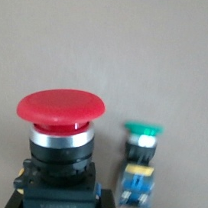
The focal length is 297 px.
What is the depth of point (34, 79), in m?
0.31
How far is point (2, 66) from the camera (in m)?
0.31
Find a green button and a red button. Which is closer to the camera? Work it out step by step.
Green button: pixel (141, 133), depth ≈ 27.3 cm
Red button: pixel (60, 107), depth ≈ 12.4 cm
Compare the depths: 12.4 < 27.3
Closer to the camera: red button
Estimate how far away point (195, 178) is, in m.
0.30
